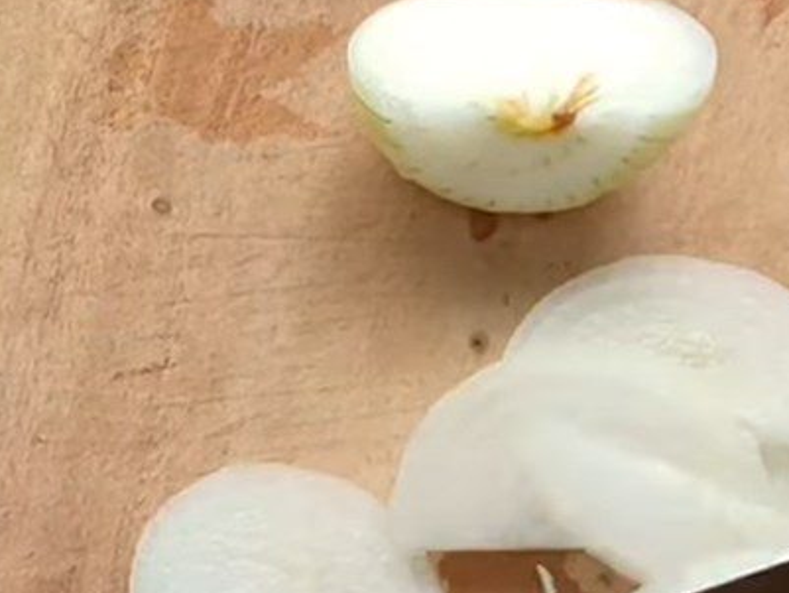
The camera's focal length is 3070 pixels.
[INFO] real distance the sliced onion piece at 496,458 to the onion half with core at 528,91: 8 centimeters.
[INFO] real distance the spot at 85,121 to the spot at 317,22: 6 centimeters.
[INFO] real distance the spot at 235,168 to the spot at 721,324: 12 centimeters.
